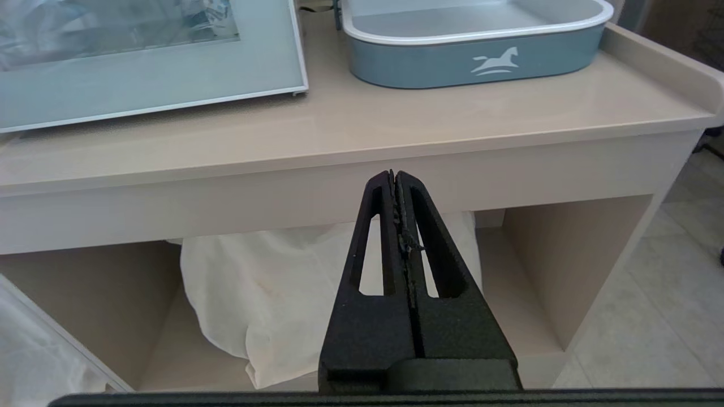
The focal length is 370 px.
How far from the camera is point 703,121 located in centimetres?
35.2

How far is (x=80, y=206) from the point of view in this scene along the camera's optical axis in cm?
37.3

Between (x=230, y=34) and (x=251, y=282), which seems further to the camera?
(x=251, y=282)

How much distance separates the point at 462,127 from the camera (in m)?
0.368

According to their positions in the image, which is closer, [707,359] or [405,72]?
[405,72]

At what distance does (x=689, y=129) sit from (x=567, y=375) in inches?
34.86

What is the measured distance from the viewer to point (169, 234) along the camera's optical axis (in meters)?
0.415

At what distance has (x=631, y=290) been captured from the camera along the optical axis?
1.193 m

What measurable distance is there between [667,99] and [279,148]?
403 mm

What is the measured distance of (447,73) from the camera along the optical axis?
1.416 feet

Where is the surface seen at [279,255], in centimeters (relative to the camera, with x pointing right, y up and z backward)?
(-13.7, -8.3, -58.8)

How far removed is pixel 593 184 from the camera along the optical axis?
0.414 m

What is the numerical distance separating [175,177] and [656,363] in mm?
1318

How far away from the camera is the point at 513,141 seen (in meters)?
0.355

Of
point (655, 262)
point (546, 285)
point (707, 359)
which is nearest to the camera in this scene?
point (546, 285)

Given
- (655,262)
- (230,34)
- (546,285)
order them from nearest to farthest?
1. (230,34)
2. (546,285)
3. (655,262)

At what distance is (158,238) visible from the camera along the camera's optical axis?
1.374ft

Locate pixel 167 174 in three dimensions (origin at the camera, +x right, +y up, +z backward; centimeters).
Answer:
(-19.3, 2.8, -35.4)

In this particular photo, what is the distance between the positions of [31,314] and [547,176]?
2.296 ft

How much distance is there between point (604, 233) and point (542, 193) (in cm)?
20.8

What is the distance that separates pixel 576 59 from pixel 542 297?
0.489 m

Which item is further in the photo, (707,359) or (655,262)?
(655,262)

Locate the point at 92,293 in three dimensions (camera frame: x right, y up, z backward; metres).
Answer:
(-0.448, -0.148, -0.594)
